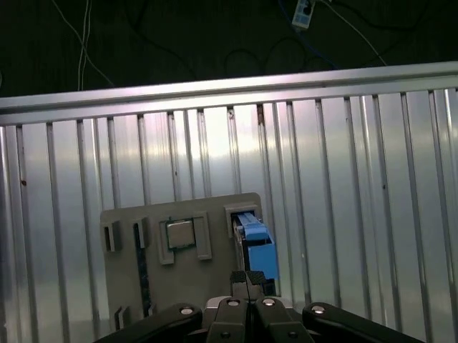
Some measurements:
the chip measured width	32 millimeters
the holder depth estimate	363 millimeters
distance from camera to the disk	217 millimeters
